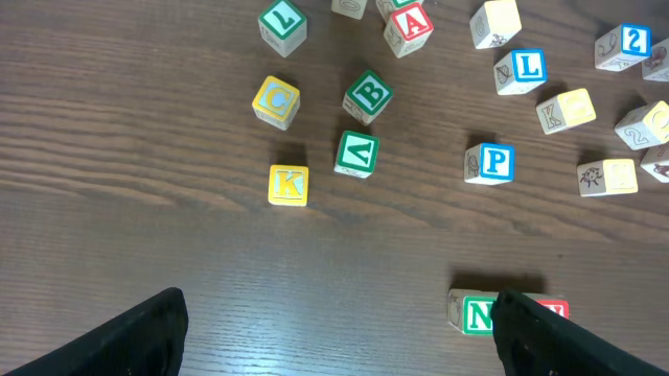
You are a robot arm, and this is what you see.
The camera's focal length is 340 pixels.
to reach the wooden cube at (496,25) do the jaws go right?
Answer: Yes.
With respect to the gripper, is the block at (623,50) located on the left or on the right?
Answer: right
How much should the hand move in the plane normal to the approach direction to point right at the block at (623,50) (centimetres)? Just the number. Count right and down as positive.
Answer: 26.3, -5.0
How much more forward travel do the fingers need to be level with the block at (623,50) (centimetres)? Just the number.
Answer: 26.2
